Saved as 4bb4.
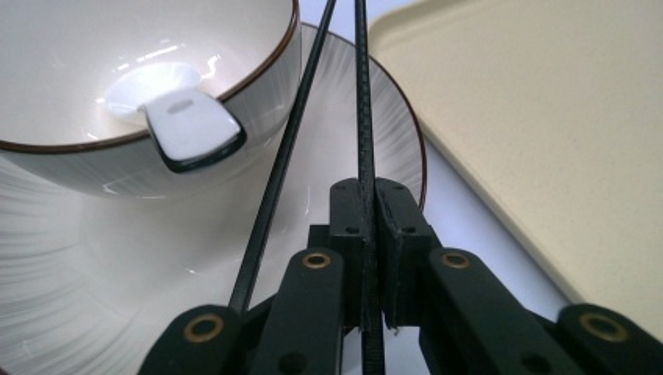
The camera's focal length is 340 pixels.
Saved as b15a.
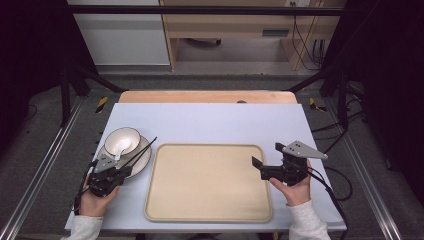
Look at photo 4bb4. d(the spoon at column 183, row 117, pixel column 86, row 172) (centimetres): 4.2
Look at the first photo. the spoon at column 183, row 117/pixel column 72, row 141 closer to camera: spoon at column 183, row 117
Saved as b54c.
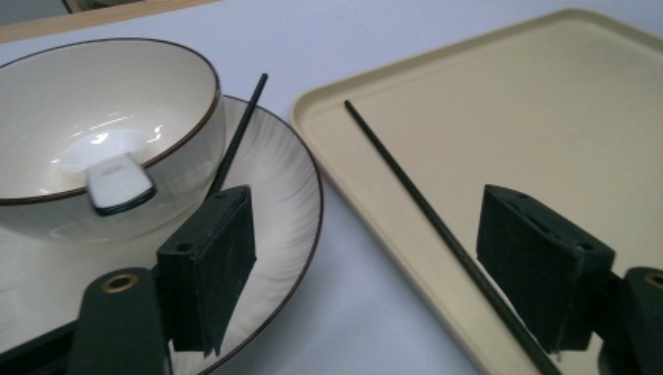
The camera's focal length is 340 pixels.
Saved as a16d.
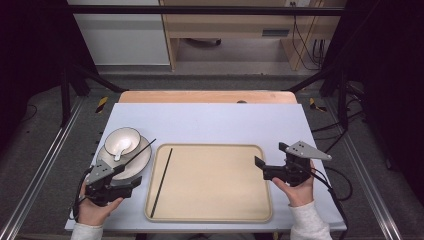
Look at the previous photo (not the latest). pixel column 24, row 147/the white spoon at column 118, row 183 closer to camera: white spoon at column 118, row 183
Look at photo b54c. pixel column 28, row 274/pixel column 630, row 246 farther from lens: pixel column 630, row 246
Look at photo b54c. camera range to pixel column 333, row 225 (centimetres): 19.8
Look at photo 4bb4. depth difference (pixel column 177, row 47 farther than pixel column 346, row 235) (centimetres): 8.6
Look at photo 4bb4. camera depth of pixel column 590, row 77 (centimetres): 19.3
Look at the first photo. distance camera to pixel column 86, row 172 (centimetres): 9.4
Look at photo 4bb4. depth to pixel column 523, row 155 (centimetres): 16.6
